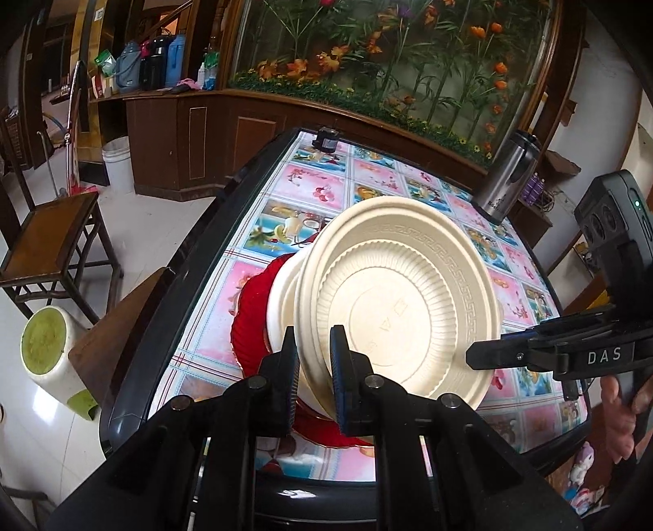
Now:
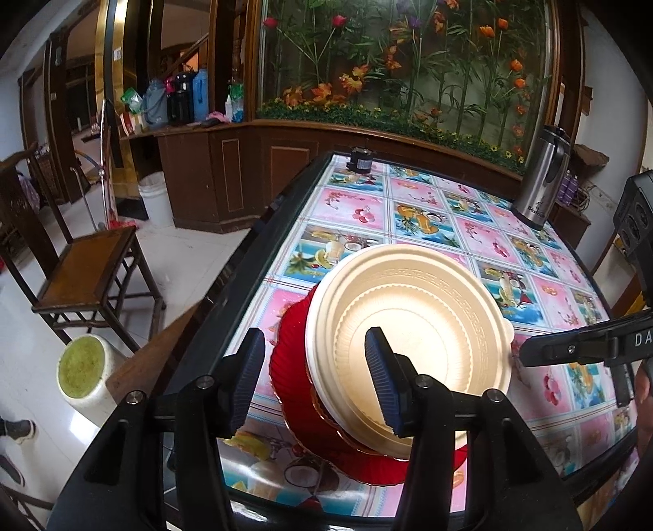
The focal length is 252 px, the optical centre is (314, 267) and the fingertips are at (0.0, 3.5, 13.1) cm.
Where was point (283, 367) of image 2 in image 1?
[244, 336]
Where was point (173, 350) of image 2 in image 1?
[136, 322]
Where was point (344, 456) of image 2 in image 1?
[300, 420]
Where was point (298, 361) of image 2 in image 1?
[257, 331]
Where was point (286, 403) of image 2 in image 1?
[247, 370]
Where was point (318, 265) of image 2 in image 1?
[276, 240]
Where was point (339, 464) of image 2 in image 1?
[297, 427]
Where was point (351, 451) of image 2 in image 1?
[306, 416]
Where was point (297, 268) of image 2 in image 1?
[257, 242]
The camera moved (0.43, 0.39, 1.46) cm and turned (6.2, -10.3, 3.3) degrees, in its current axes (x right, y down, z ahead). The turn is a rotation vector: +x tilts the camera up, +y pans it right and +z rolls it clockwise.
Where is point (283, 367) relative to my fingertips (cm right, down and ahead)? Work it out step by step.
Match in image 1: (244, 336)
Lens distortion: too large to triangulate
Estimated depth ≈ 17.0 cm
Right of the camera ≈ -2.2 cm
Down from the camera ≈ 7.1 cm
From the fingertips = (right, down, depth) − fingertips = (-2.2, 7.1, 17.0) − (0.0, 3.5, 13.1) = (-2.2, 3.6, 3.9) cm
Is that point where the fingertips would close? no
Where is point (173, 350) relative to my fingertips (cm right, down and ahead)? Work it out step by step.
Match in image 1: (136, 322)
Lens distortion: too large to triangulate
Estimated depth ≈ 22.6 cm
Right of the camera ≈ -14.8 cm
Down from the camera ≈ 8.7 cm
From the fingertips = (right, down, depth) − fingertips = (-14.8, 8.7, 22.6) − (0.0, 3.5, 13.1) = (-14.8, 5.2, 9.5) cm
Is that point where the fingertips would close? no
